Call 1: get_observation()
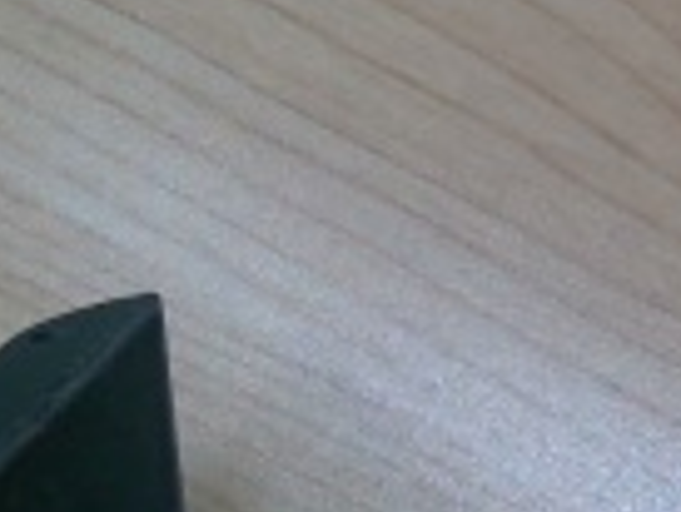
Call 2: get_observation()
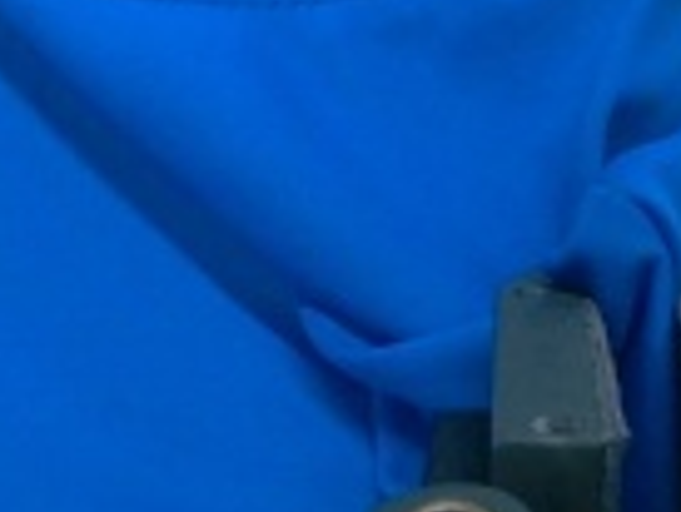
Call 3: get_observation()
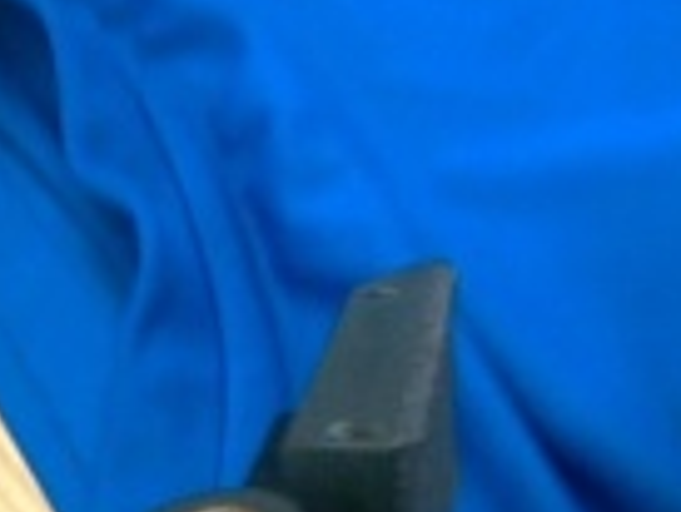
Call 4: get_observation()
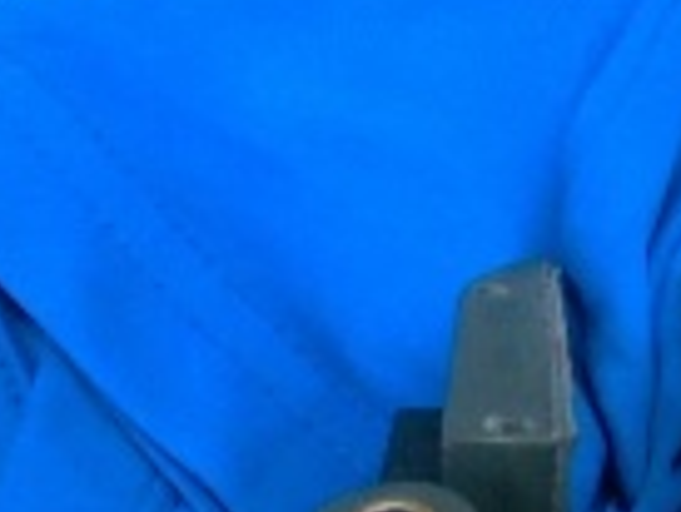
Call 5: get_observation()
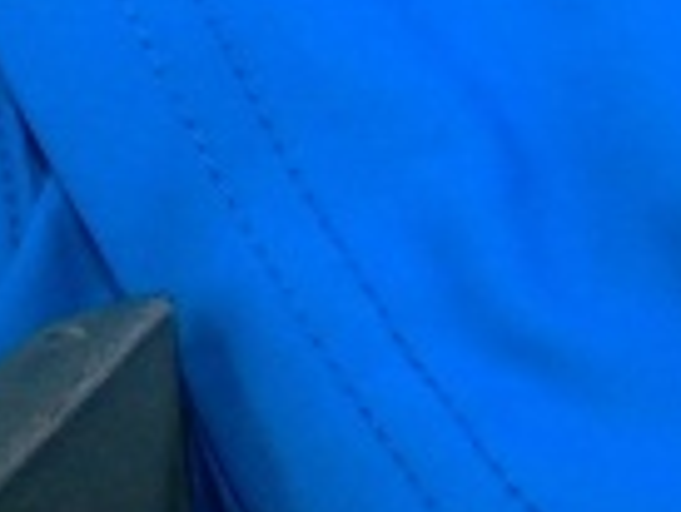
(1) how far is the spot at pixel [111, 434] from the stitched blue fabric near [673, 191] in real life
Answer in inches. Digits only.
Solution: 2.5
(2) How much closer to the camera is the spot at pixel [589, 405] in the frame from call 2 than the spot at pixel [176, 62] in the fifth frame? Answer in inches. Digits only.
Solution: 1.5
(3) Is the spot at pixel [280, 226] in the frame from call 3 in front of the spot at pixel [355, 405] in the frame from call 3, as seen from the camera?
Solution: no
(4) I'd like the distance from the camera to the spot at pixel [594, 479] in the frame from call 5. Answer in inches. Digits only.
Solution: 3.8
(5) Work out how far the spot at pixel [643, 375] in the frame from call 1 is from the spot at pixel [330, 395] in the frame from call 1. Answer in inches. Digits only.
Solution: 1.2
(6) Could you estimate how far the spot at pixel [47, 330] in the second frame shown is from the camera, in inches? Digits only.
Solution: 5.1
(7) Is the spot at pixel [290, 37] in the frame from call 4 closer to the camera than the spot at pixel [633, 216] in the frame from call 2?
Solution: no
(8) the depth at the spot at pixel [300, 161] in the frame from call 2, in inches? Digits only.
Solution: 5.0
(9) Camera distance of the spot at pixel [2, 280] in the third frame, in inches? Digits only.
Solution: 6.4
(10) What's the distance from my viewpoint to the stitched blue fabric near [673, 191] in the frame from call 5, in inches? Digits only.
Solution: 4.4
